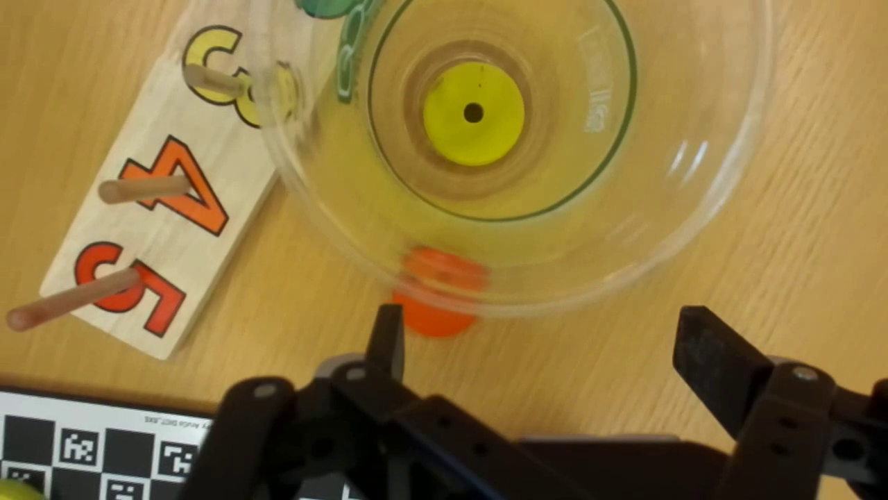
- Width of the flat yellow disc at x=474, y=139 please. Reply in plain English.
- The flat yellow disc at x=474, y=139 is roughly 4cm across.
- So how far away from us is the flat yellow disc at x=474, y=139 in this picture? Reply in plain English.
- The flat yellow disc at x=474, y=139 lies at roughly 19cm from the camera.
